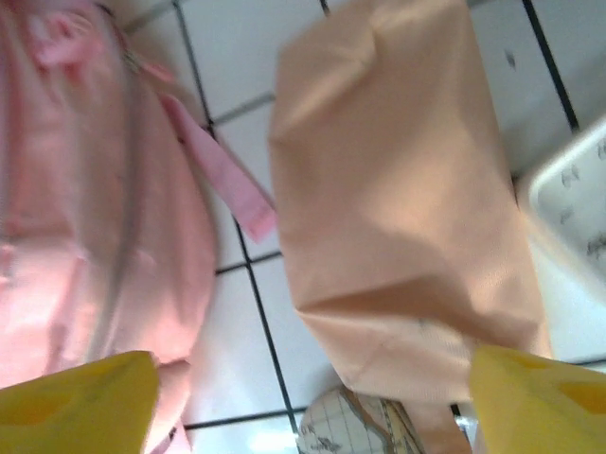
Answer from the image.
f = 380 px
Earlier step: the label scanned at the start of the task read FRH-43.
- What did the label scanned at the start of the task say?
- The label scanned at the start read FRH-43.
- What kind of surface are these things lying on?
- White tiles with dark grout lines
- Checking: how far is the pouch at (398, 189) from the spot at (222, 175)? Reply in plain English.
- The pouch at (398, 189) and the spot at (222, 175) sit about 12.4 cm from each other.
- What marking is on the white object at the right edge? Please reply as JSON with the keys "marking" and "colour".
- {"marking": "small scattered motifs", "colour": "grey"}
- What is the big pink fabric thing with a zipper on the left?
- A pink bag
